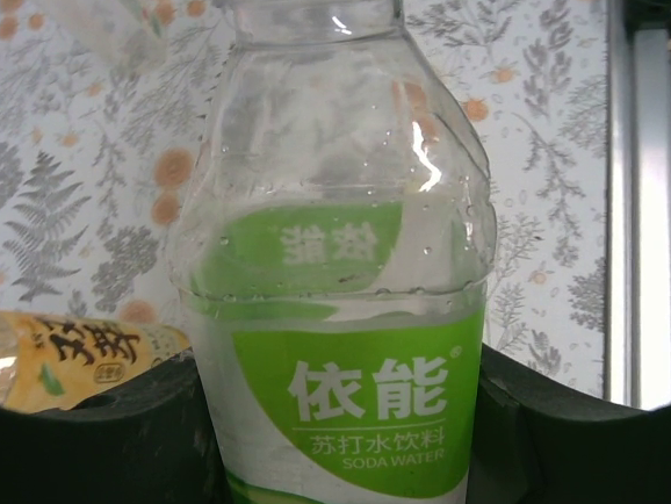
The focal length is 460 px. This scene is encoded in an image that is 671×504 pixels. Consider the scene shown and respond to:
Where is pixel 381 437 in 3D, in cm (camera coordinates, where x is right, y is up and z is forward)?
(0.8, -3.1, 7.6)

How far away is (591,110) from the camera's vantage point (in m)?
0.35

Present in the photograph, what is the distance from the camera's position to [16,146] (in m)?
0.48

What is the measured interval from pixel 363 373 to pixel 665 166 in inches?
14.31

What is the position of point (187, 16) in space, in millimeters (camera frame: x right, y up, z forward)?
(-152, 241, 469)

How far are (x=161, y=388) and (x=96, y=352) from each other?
22.1cm

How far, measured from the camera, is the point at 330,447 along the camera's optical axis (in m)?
0.08

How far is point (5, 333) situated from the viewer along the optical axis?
226 millimetres

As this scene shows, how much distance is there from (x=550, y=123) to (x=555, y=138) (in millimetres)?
13

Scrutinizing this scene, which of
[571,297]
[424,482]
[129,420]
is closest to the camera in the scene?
[129,420]

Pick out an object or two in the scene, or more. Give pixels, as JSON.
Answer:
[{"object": "clear bottle", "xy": [336, 189]}]

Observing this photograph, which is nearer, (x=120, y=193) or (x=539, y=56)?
(x=539, y=56)

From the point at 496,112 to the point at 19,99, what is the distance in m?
0.50

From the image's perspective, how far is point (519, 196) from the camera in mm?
351

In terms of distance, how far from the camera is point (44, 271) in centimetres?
44.1

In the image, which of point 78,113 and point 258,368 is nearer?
point 258,368

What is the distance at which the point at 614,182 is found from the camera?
33.6 cm

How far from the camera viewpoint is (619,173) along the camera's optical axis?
1.107 ft
